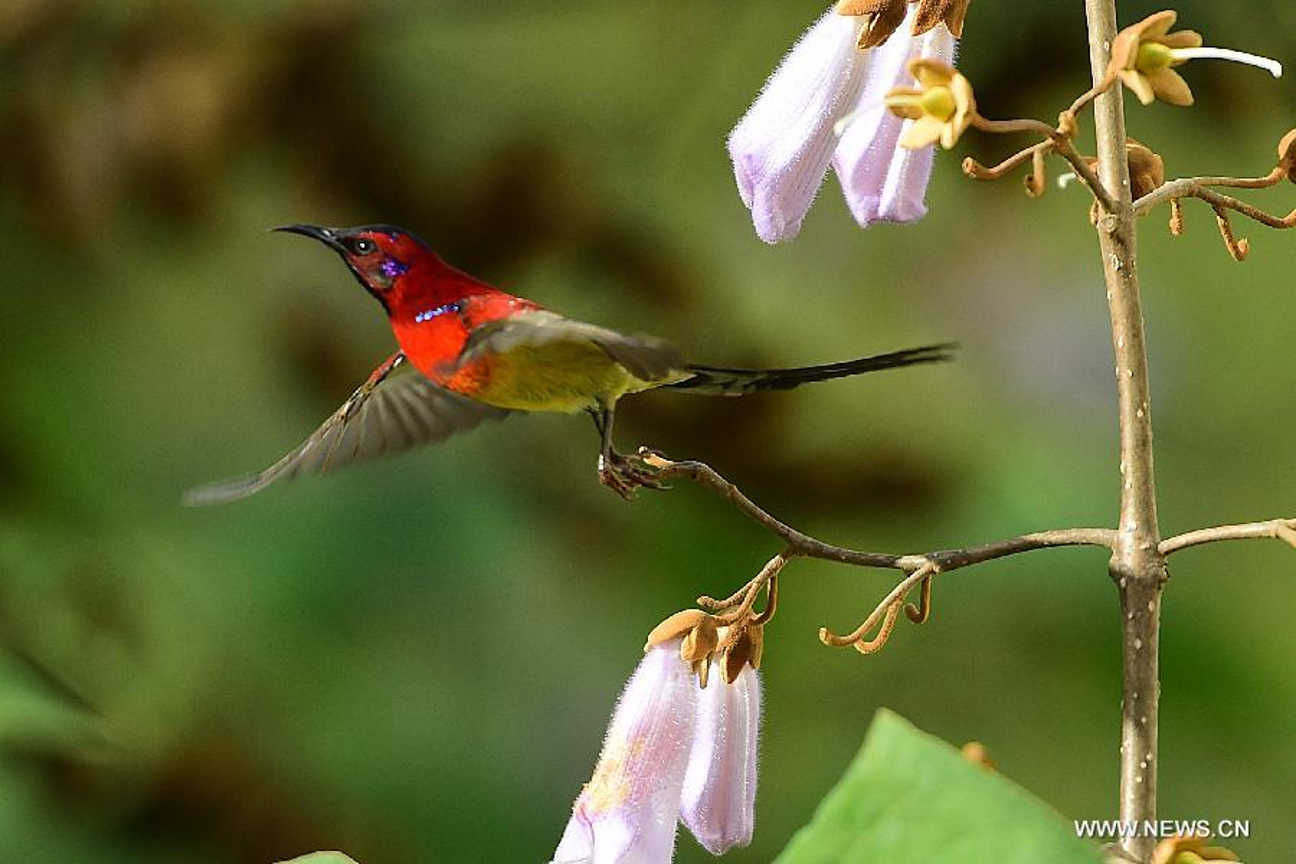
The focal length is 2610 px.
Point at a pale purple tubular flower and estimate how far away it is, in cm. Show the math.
Position in the image: (798, 124)
Opposite edges: (758, 234), (841, 15)
Span in the image = √((841 - 758)² + (234 - 15)²) = 234 px
Real span ≈ 5.0 cm
Distance = focal length · real span / span in the image = 2610 · 5.0 / 234 = 55.8 cm
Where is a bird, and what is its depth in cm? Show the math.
Position in the image: (496, 367)
Opposite edges: (185, 494), (951, 356)
Span in the image = √((951 - 185)² + (494 - 356)²) = 778 px
Real span ≈ 16.2 cm
Distance = focal length · real span / span in the image = 2610 · 16.2 / 778 = 54.3 cm
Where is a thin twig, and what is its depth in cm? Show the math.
Position in the image: (853, 555)
Opposite edges: (641, 455), (1112, 546)
Span in the image = √((1112 - 641)² + (546 - 455)²) = 480 px
Real span ≈ 9.5 cm
Distance = focal length · real span / span in the image = 2610 · 9.5 / 480 = 51.7 cm
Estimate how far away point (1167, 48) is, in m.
0.489
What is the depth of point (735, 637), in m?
0.547
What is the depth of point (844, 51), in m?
0.551
